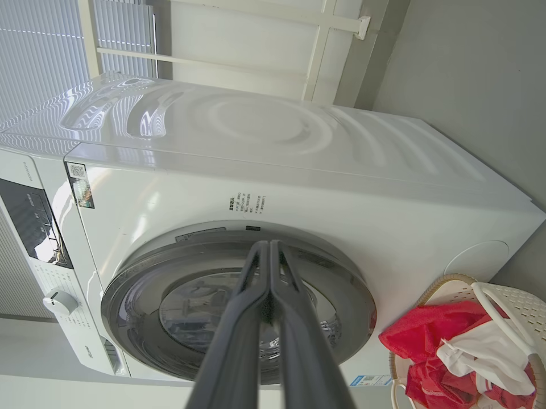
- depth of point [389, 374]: 72.0 centimeters.
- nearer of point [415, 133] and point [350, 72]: Point [415, 133].
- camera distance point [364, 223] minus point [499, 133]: -16.3 centimeters.
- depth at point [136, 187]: 37.4 centimeters.
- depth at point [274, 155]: 45.7 centimeters.
